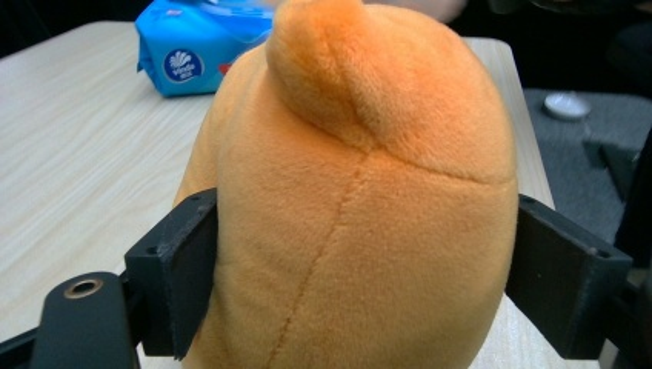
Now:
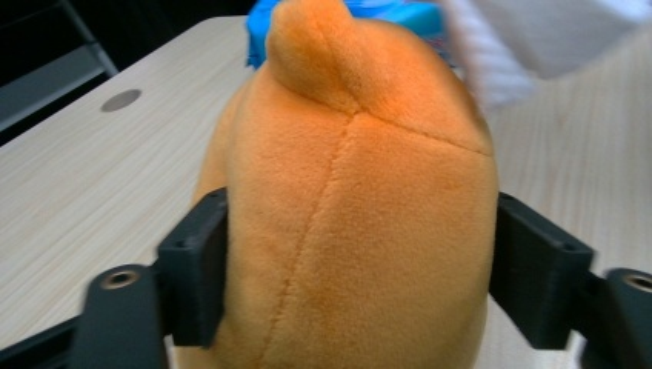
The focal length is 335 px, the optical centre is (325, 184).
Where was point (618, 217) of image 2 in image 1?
hidden
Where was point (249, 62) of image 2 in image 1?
[140, 66]
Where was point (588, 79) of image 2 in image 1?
hidden
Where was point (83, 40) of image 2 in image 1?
out of view
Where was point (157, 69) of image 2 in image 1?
[28, 71]
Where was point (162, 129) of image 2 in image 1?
[31, 137]
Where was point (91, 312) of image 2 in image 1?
on the gripper
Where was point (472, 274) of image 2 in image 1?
moved
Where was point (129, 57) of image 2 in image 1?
out of view
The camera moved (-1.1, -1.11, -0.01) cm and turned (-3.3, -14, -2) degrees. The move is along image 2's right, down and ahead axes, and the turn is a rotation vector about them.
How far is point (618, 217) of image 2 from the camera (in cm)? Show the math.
In image 1: hidden, so can't triangulate
Estimated depth ≈ 17.1 cm
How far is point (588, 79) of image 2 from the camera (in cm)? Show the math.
In image 1: hidden, so can't triangulate
Estimated depth ≈ 25.3 cm
